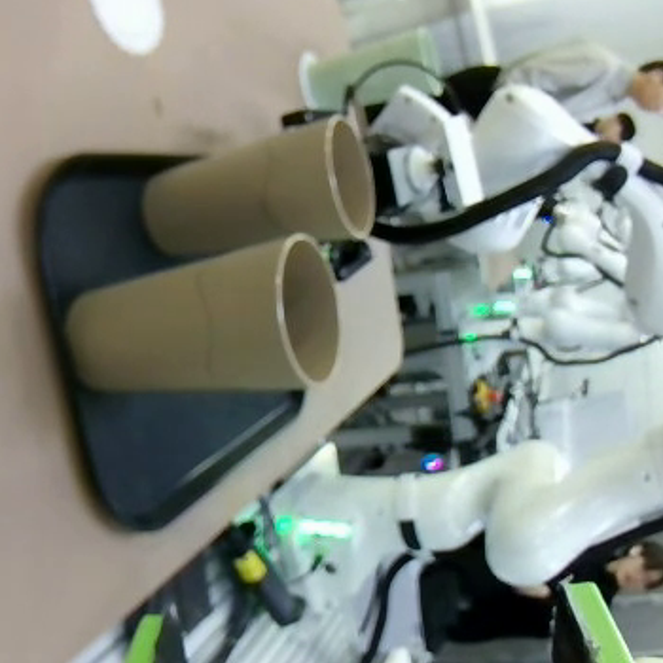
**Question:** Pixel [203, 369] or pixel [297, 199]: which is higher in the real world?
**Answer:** Pixel [297, 199].

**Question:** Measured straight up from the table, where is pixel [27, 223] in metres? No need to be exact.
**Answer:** About 0.00 meters.

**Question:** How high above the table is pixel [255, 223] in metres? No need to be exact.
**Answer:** About 0.10 meters.

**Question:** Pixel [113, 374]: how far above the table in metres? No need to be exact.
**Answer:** About 0.04 meters.

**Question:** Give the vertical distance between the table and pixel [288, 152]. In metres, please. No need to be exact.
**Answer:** About 0.13 meters.

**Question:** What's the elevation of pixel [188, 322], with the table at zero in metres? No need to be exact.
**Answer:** About 0.11 meters.

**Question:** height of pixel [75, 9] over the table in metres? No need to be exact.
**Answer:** About 0.00 meters.

